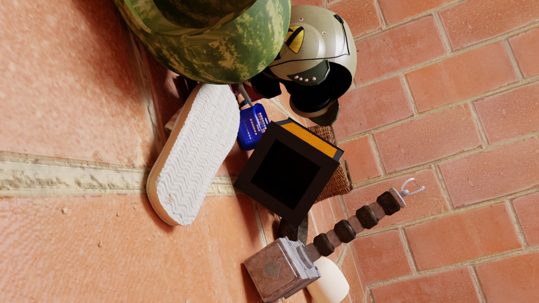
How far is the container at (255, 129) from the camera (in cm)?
85.8
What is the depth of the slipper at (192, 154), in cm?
53.3
